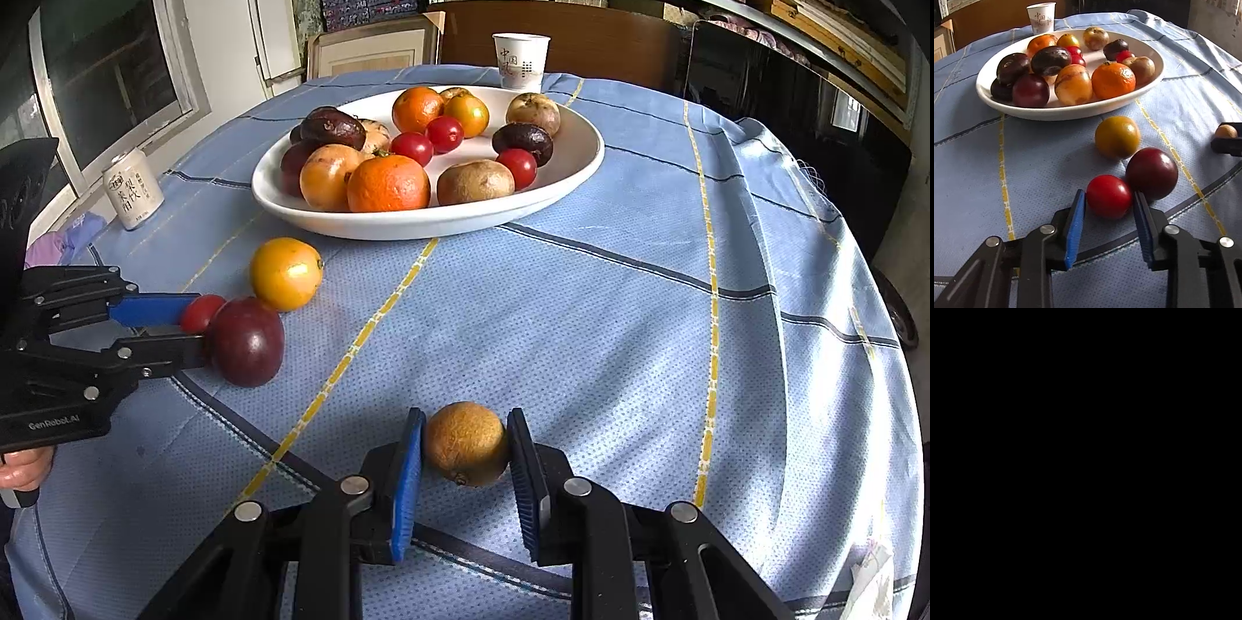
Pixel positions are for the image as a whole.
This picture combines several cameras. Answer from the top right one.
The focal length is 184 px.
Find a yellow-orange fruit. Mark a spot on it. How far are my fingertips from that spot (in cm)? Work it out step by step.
Where the fingertips would meet: at (1108, 198), depth ≈ 13.1 cm
Yellow-orange fruit: at (1118, 137), depth ≈ 13.8 cm
Forward = object depth − fingertip depth = 13.8 − 13.1 = 0.7 cm
Right of the fingertips ≈ 0.7 cm
Down from the fingertips ≈ -4.4 cm
Total distance = √(forward² + right² + down²) = √(0.7² + 0.7² + (-4.4)²) = 4.5 cm
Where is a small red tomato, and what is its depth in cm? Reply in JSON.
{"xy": [1108, 204], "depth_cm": 11.2}
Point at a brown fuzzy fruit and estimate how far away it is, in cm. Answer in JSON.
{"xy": [1225, 132], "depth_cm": 16.5}
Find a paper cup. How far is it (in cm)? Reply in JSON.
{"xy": [1042, 18], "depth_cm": 33.2}
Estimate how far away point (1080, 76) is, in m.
0.16
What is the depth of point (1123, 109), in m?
0.20
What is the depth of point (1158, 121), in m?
0.20
